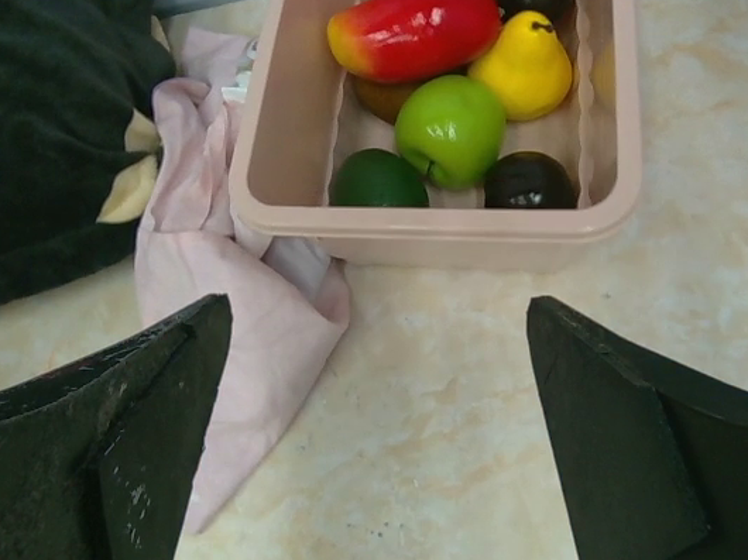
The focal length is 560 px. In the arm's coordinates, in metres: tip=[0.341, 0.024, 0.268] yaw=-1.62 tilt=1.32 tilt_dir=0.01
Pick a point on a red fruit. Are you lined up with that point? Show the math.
Red fruit: at (432, 23)
Spot straight below the gripper: (466, 417)
Gap right in the image ≈ 0.001 m
Gap up in the image ≈ 0.236 m
Image right, in the arm's axes = (cos(yaw), sin(yaw)) = (cos(-1.62), sin(-1.62)) = (-0.049, -0.999)
Image up, in the arm's axes = (-sin(yaw), cos(yaw)) = (0.999, -0.049)
Move = gap right × image right + gap up × image up = 0.001 × (-0.049, -0.999) + 0.236 × (0.999, -0.049) = (0.236, -0.013) m
Target = tip + move = (0.341, 0.024) + (0.236, -0.013) = (0.577, 0.011) m
Distance to move = √(0.236² + (-0.013)²) = 0.236 m
Lined up (within 0.02 m)? 0.236 ≥ 0.02, so no
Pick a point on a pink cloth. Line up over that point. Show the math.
Pink cloth: at (288, 294)
Spot straight below the gripper: (466, 417)
Gap right in the image ≈ -0.107 m
Gap up in the image ≈ 0.073 m
Image right, in the arm's axes = (cos(yaw), sin(yaw)) = (cos(-1.62), sin(-1.62)) = (-0.049, -0.999)
Image up, in the arm's axes = (-sin(yaw), cos(yaw)) = (0.999, -0.049)
Move = gap right × image right + gap up × image up = -0.107 × (-0.049, -0.999) + 0.073 × (0.999, -0.049) = (0.078, 0.103) m
Target = tip + move = (0.341, 0.024) + (0.078, 0.103) = (0.419, 0.127) m
Distance to move = √(0.078² + 0.103²) = 0.129 m
Lined up already (within 0.02 m)? 0.129 ≥ 0.02, so no
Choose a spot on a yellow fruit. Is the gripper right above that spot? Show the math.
Yellow fruit: at (527, 68)
Spot straight below the gripper: (466, 417)
Gap right in the image ≈ 0.061 m
Gap up in the image ≈ 0.218 m
Image right, in the arm's axes = (cos(yaw), sin(yaw)) = (cos(-1.62), sin(-1.62)) = (-0.049, -0.999)
Image up, in the arm's axes = (-sin(yaw), cos(yaw)) = (0.999, -0.049)
Move = gap right × image right + gap up × image up = 0.061 × (-0.049, -0.999) + 0.218 × (0.999, -0.049) = (0.215, -0.072) m
Target = tip + move = (0.341, 0.024) + (0.215, -0.072) = (0.556, -0.048) m
Distance to move = √(0.215² + (-0.072)²) = 0.227 m
Lined up (within 0.02 m)? 0.227 ≥ 0.02, so no
